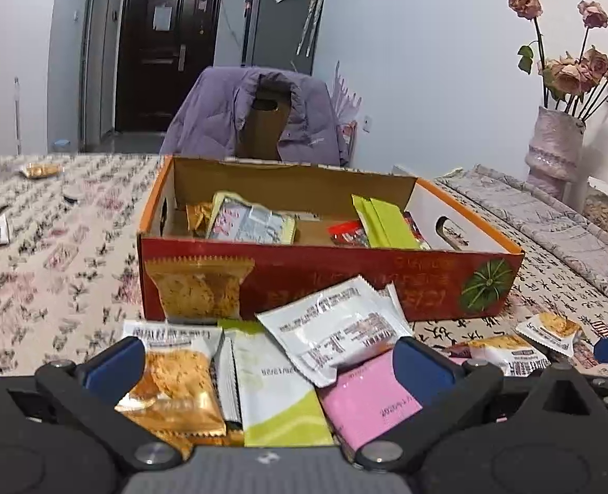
<question>Distance from camera: which is greater, the spot at 67,49 or the spot at 409,384?</question>
<answer>the spot at 67,49</answer>
<question>Assess if the spot at 33,334 is at a larger distance from the camera than the spot at 315,161.</question>
<answer>no</answer>
<question>Estimate the real-world distance between the spot at 67,49 and the spot at 307,86. I need it in m. Round it.</question>
<answer>approximately 2.3 m</answer>
<question>Looking at this photo, what's the depth of the spot at 280,425, in m? Round it.</question>
<answer>approximately 0.2 m</answer>
<question>I want to know how far the spot at 452,136 is from the camera. I need it in m. Round it.</question>
<answer>approximately 1.3 m</answer>
